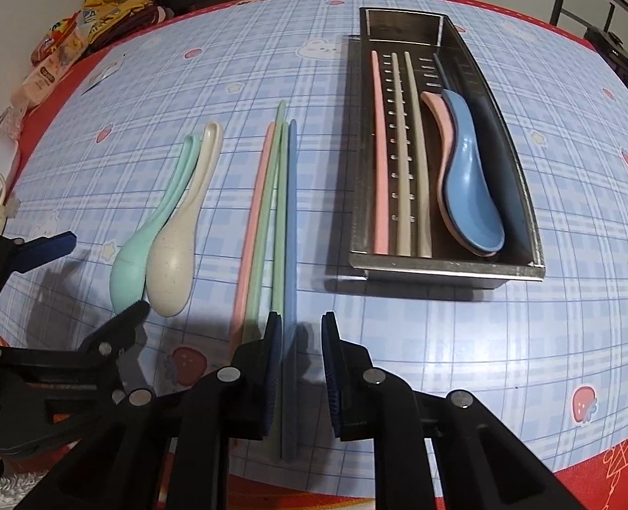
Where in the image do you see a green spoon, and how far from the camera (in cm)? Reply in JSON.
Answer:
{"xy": [144, 233], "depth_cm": 17.4}

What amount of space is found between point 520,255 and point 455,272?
0.046m

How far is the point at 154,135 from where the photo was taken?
23.4 cm

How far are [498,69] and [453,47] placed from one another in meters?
0.074

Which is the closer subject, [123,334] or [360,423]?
[360,423]

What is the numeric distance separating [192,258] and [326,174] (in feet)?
0.335

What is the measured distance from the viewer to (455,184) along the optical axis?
14.9 centimetres

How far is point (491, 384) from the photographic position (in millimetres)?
126

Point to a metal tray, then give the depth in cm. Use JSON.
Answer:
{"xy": [443, 269], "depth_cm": 11.4}

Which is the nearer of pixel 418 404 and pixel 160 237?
pixel 418 404

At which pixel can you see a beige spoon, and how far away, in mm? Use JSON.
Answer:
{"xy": [180, 242], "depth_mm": 166}

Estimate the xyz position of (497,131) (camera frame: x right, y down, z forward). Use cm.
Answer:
(11.5, -7.5, 14.2)

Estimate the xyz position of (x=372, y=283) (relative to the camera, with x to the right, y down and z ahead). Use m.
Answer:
(0.032, 0.016, 0.157)

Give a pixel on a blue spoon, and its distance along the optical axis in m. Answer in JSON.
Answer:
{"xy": [471, 186], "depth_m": 0.150}

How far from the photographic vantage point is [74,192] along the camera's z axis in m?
0.226

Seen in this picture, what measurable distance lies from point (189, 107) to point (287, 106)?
106 mm

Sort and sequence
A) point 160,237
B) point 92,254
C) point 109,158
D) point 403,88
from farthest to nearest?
point 109,158, point 403,88, point 92,254, point 160,237

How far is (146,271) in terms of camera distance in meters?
0.162

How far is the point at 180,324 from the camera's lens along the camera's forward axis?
16.1cm

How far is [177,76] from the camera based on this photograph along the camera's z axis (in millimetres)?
275

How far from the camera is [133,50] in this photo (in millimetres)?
360
